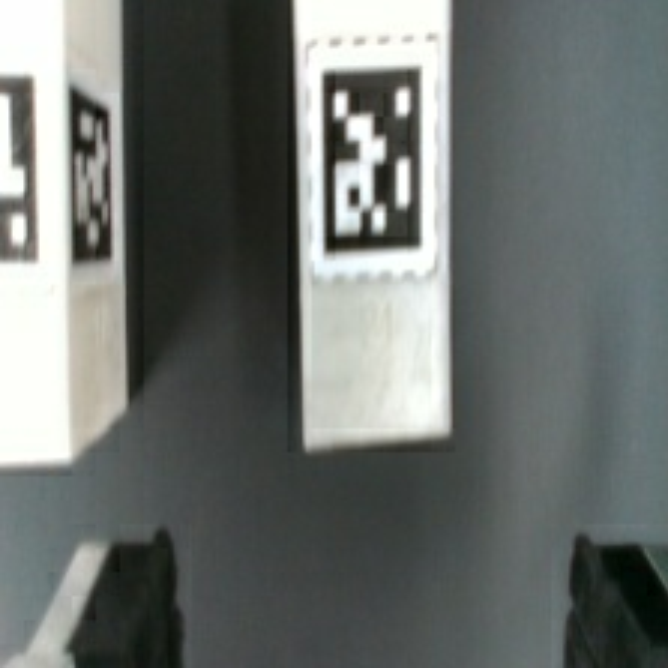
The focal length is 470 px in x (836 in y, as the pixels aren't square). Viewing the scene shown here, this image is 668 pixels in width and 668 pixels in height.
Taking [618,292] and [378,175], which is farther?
[618,292]

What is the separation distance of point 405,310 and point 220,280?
5.3 cm

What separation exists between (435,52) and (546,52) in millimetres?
50

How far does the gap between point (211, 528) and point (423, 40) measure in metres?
0.087

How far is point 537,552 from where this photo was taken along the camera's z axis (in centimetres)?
13.3

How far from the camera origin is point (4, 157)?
0.292ft

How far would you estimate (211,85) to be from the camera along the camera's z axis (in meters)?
0.120

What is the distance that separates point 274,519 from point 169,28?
76mm

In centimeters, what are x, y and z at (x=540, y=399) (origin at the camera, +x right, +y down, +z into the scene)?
(5.7, 1.0, 13.1)

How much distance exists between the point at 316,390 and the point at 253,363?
0.035 m

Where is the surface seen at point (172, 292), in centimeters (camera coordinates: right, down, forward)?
(-4.2, -0.6, 12.3)

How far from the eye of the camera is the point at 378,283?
0.094 m

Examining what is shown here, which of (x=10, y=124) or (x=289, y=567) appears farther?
(x=289, y=567)

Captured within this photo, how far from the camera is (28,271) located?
0.091m

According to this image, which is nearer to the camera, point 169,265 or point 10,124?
point 10,124

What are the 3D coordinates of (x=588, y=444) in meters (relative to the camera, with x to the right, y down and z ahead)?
(0.071, 0.017, 0.132)

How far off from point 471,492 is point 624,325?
0.050 metres

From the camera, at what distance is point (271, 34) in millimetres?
120

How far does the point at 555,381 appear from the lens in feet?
0.428

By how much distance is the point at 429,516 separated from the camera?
0.429ft

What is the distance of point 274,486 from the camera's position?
12.8cm
